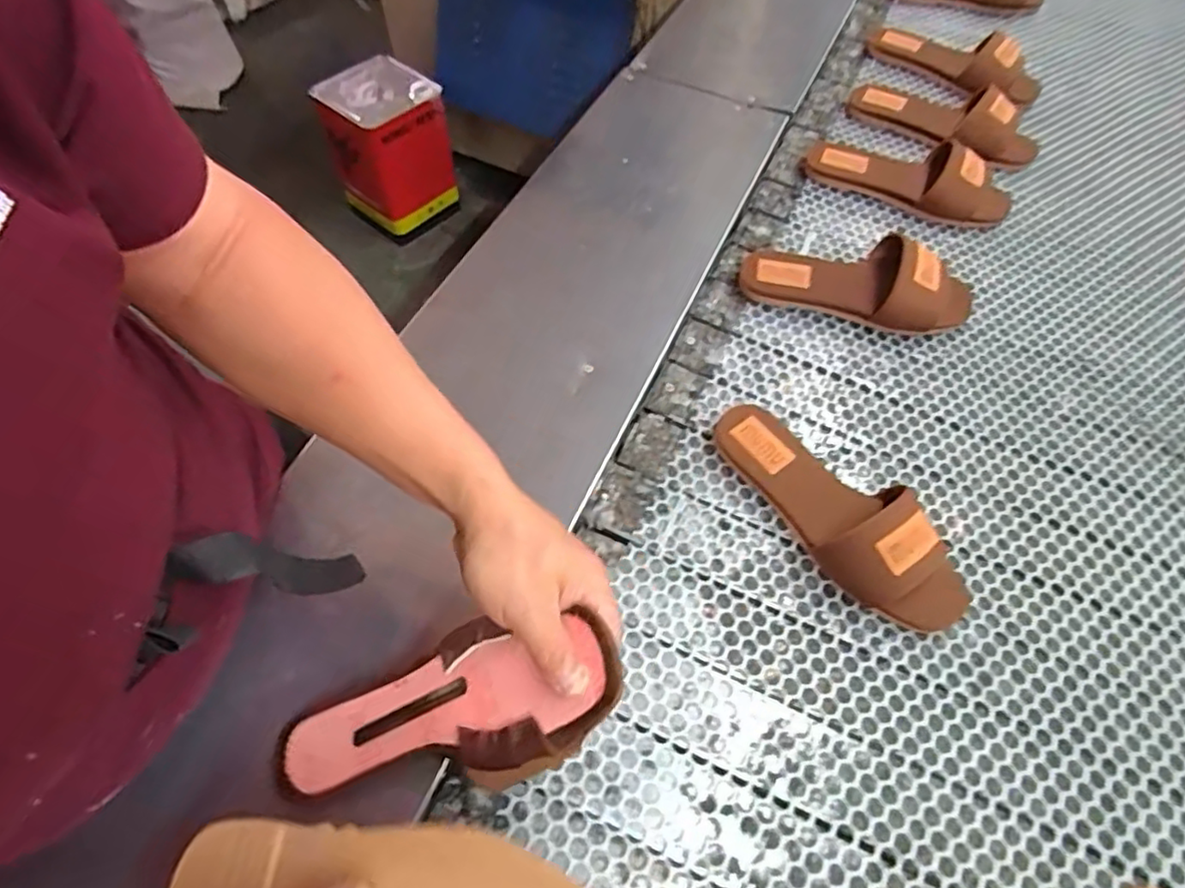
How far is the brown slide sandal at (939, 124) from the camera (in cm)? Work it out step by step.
Edges: (854, 89), (1038, 151)
Real size ≈ 26.0 cm
Size in the image = √((1038 − 854)² + (151 − 89)²) = 194 px
Focal length ≈ 640 px
Distance from the camera = focal length × real size / size in the image = 640 × 26.0 / 194 = 85.8 cm
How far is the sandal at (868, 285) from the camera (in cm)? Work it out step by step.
Edges: (742, 260), (970, 312)
Real size ≈ 24.9 cm
Size in the image = √((970 − 742)² + (312 − 260)²) = 234 px
Distance from the camera = focal length × real size / size in the image = 640 × 24.9 / 234 = 68.1 cm
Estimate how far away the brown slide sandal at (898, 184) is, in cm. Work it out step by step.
Edges: (809, 148), (1011, 207)
Real size ≈ 25.8 cm
Size in the image = √((1011 − 809)² + (207 − 148)²) = 210 px
Distance from the camera = focal length × real size / size in the image = 640 × 25.8 / 210 = 78.6 cm
